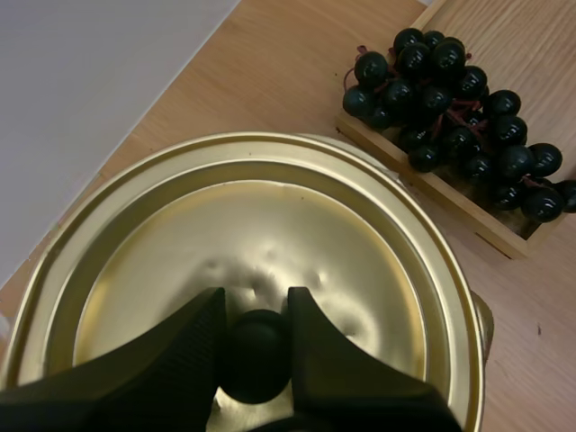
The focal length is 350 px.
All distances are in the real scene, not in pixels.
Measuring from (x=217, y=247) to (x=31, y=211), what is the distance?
0.271m

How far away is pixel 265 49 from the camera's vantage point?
1.000ft

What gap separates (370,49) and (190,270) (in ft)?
0.782

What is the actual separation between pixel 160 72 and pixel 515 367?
363 mm

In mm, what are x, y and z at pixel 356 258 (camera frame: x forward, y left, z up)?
(144, -26, -20)

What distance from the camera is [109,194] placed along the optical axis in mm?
137

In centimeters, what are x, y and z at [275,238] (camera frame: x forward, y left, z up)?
(14.4, 0.7, -1.1)

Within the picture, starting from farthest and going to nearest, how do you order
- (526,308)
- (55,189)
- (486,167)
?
(55,189)
(526,308)
(486,167)

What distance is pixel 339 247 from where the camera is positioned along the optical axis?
0.145 meters

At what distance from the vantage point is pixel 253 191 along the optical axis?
0.147 metres

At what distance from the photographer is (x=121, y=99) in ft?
1.045

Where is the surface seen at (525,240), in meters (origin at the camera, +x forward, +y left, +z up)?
(0.221, -0.148, -0.019)

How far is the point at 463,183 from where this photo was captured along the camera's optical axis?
0.248 m

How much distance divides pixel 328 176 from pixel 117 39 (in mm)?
303

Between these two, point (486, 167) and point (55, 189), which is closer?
point (486, 167)

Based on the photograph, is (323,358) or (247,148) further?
(247,148)

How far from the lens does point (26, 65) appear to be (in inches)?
13.76

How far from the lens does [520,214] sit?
237 mm

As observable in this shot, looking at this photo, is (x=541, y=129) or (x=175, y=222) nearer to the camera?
(x=175, y=222)

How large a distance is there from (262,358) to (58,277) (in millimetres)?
81

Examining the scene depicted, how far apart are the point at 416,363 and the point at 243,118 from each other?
0.760ft

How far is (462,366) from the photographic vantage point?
0.426ft

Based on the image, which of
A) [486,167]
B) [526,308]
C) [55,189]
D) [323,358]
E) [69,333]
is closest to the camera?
[323,358]
